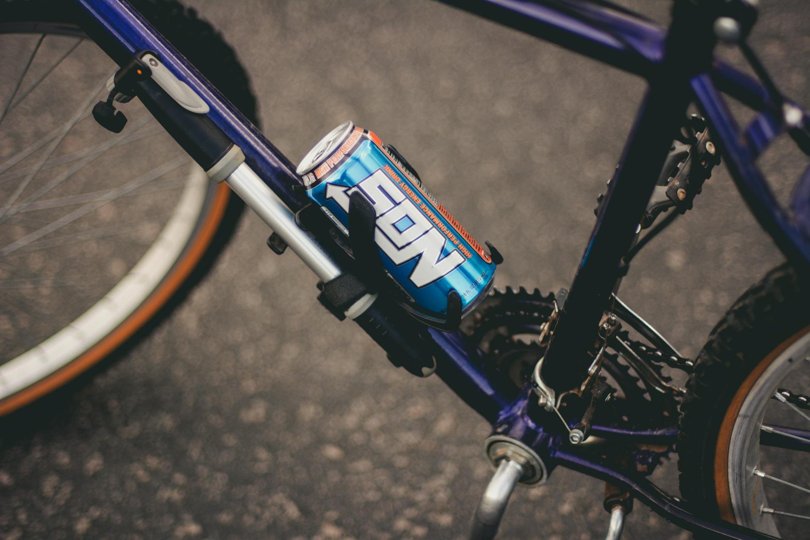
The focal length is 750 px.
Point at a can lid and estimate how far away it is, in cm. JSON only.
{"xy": [324, 147], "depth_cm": 51.3}
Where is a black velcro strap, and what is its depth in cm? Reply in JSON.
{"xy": [344, 290], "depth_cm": 53.9}
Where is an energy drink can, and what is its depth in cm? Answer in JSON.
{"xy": [399, 222], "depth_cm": 51.4}
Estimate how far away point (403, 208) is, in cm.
51.4
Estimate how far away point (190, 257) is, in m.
0.79
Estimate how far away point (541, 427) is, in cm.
58.4
